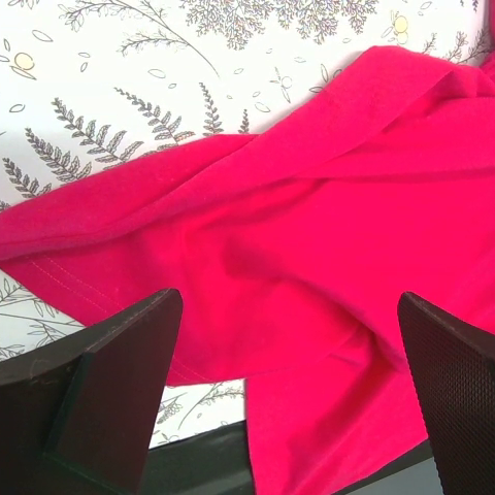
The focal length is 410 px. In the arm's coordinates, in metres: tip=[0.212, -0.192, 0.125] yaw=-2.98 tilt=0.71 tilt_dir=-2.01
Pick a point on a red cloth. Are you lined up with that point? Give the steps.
Red cloth: pixel (468, 190)
Going straight down, the gripper lands at: (212, 233)
Error right in the image ≈ 0.201 m
Error up in the image ≈ 0.013 m
Image right, in the arm's axes = (cos(yaw), sin(yaw)) = (cos(-2.98), sin(-2.98)) = (-0.987, -0.161)
Image up, in the arm's axes = (-sin(yaw), cos(yaw)) = (0.161, -0.987)
Move = error right × image right + error up × image up = 0.201 × (-0.987, -0.161) + 0.013 × (0.161, -0.987) = (-0.196, -0.045) m
Goal = tip + move = (0.212, -0.192) + (-0.196, -0.045) = (0.016, -0.237) m
Distance to move = √((-0.196)² + (-0.045)²) = 0.201 m
Lined up (within 0.02 m)? 0.201 ≥ 0.02, so no
